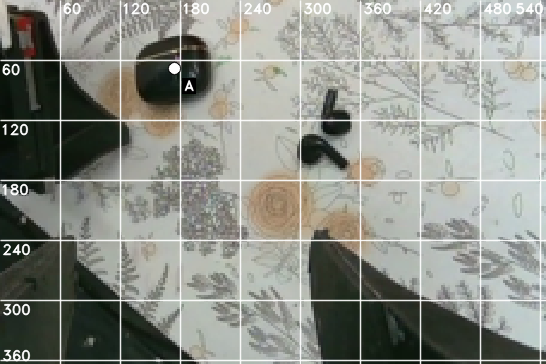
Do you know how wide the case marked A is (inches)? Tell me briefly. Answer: Best guess: 2.1 in.
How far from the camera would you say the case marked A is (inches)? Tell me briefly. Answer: It's 15.2 in away.
